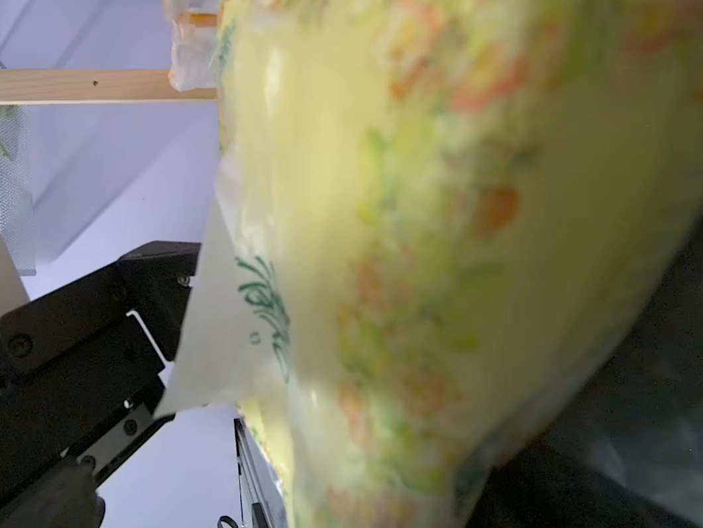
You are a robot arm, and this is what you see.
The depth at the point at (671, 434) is 70 mm.
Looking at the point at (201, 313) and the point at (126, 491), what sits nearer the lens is the point at (201, 313).
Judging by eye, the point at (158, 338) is 169 mm from the camera.
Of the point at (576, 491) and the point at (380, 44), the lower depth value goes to the point at (380, 44).
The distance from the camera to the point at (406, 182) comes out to 53 mm.
